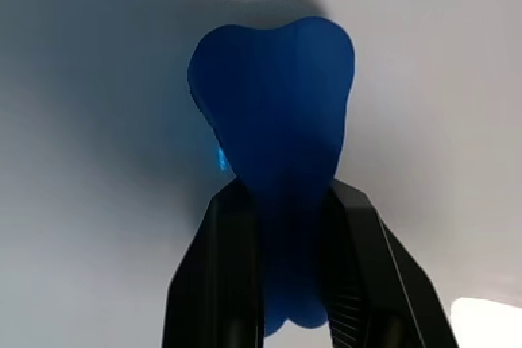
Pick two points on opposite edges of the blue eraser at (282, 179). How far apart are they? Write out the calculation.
Real size ≈ 7.3 cm
Edges: (267, 30), (298, 324)
Size in the image = √((298 − 267)² + (324 − 30)²) = 296 px
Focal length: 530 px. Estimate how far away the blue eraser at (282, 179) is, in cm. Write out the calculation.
Depth = focal length × real size / size in the image = 530 × 7.3 / 296 = 13.1 cm
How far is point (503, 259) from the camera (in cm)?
17.6
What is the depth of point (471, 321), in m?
0.182
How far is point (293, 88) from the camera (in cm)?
12.5
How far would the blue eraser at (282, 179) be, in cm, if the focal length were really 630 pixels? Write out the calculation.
Depth = focal length × real size / size in the image = 630 × 7.3 / 296 = 15.5 cm
